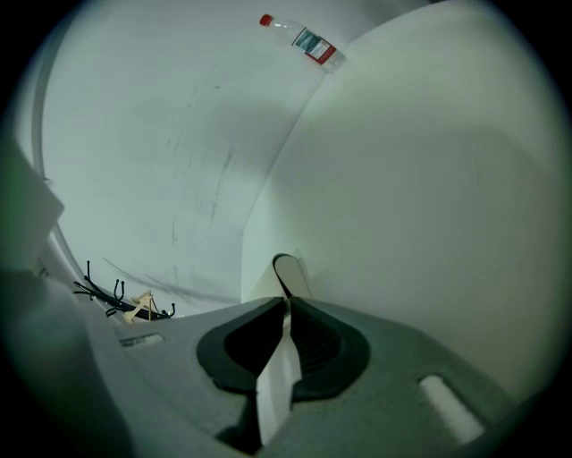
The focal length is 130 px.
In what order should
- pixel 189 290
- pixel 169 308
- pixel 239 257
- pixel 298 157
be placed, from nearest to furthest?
pixel 298 157 → pixel 239 257 → pixel 189 290 → pixel 169 308

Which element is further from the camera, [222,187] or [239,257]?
[239,257]

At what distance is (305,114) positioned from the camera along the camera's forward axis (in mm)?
305

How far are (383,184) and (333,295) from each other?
10.0 centimetres

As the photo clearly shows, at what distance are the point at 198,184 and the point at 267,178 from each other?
24.4cm

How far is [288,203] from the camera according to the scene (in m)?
0.241

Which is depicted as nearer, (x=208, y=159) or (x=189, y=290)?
(x=208, y=159)

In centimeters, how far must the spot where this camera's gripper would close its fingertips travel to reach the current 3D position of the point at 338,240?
7.2

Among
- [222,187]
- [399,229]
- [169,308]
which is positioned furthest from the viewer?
[169,308]

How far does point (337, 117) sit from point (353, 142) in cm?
8.8

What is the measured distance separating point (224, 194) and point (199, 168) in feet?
0.405

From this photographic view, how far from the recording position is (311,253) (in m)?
0.148

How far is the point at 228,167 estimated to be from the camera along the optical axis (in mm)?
402

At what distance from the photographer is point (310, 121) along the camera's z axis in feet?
0.854

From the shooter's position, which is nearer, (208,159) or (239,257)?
(208,159)

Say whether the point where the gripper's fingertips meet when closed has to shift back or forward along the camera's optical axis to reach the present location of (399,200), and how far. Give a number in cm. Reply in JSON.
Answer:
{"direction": "back", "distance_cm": 2.9}

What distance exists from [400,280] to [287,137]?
17.77 inches

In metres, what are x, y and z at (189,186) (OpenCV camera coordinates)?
(-0.335, -0.148, 0.407)

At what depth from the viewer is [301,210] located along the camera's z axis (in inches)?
7.63

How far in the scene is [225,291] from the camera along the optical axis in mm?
820

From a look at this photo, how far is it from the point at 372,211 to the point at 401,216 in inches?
0.97

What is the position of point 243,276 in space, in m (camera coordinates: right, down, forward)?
(-0.118, 0.138, 0.361)

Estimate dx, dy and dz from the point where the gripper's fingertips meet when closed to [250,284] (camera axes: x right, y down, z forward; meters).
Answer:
(-0.072, 0.076, 0.187)

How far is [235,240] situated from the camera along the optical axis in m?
0.581

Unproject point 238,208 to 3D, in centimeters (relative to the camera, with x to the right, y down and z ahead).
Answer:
(-17.9, -7.4, 49.6)

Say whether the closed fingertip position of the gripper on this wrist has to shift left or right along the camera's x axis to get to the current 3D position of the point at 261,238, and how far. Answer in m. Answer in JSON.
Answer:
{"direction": "left", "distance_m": 0.049}

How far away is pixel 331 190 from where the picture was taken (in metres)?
0.149
